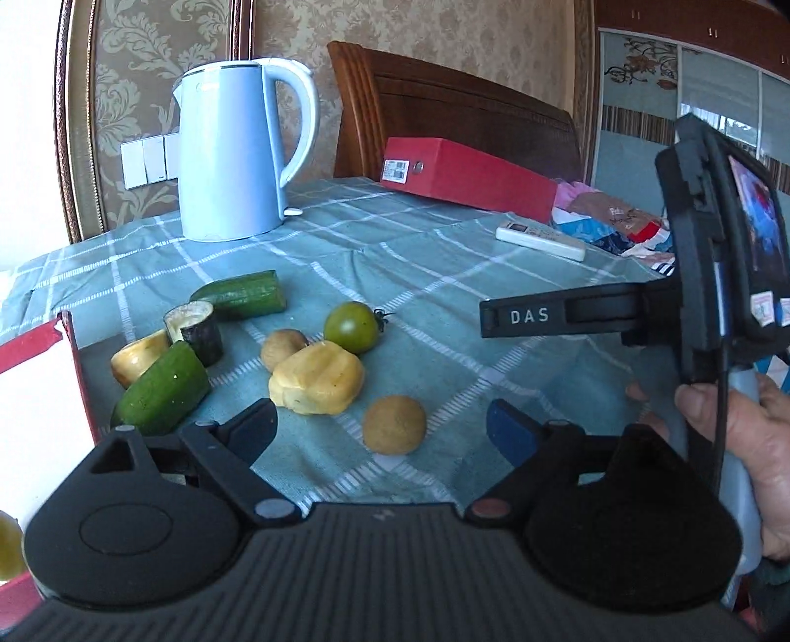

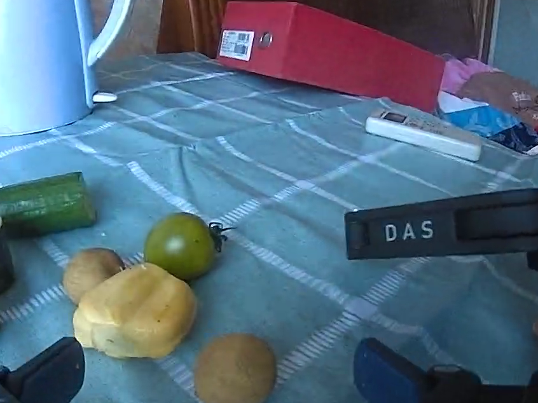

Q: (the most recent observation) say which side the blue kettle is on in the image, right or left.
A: Left.
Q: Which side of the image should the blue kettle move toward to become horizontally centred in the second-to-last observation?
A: Right.
